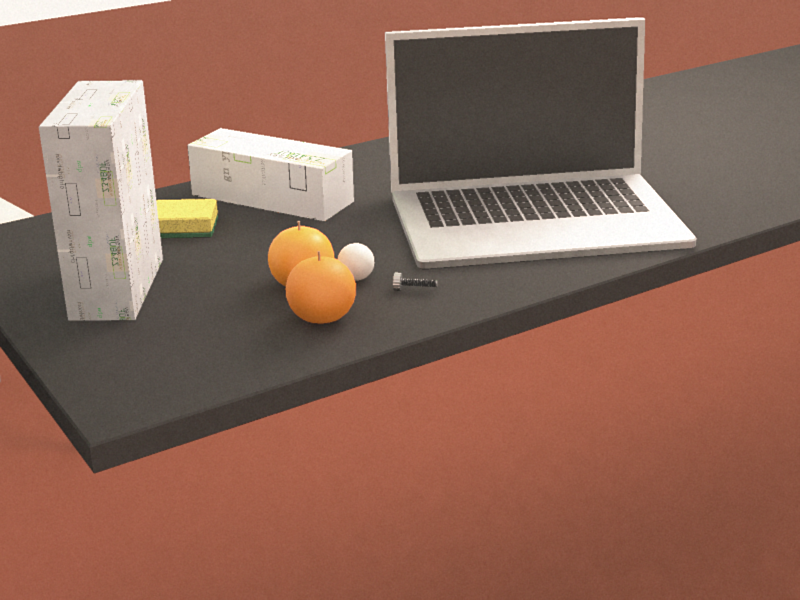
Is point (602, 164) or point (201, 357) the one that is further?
point (602, 164)

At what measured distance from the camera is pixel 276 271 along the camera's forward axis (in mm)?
1326

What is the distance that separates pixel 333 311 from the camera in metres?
1.252

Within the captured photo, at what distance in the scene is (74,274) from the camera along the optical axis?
127.3 cm

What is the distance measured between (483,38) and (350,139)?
263.6cm

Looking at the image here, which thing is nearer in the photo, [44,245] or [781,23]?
[44,245]

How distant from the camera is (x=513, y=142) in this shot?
5.152 feet

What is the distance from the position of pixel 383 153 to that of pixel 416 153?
0.585 feet

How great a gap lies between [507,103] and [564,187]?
0.126m

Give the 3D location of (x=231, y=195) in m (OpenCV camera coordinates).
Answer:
(-0.209, -0.130, 1.571)

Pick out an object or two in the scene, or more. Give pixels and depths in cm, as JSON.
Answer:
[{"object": "ball", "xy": [357, 260], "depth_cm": 134.5}, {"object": "box", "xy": [272, 173], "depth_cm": 152.6}]

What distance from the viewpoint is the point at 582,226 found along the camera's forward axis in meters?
1.460

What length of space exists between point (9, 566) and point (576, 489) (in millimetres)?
1020

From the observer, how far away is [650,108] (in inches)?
74.16

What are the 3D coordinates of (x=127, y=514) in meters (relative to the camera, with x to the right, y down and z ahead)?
(-0.497, 0.391, 2.305)

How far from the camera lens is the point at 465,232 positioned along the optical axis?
4.759 ft

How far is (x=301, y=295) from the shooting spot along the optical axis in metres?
1.246

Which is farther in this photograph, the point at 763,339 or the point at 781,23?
the point at 781,23
